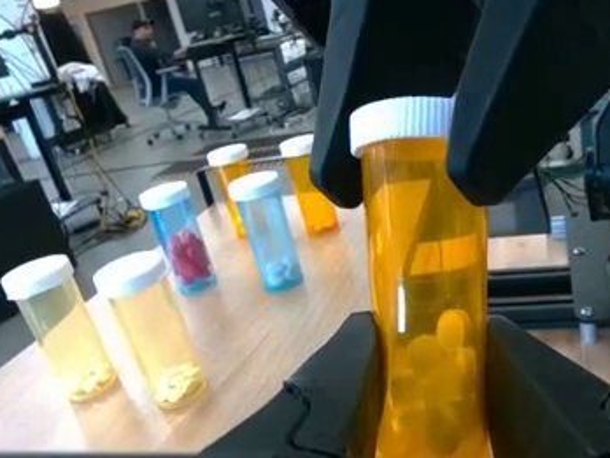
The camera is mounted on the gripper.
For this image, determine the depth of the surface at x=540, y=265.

about 516 millimetres

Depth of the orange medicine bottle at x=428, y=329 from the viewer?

about 91 millimetres

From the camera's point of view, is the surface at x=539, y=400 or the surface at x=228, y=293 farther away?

the surface at x=228, y=293

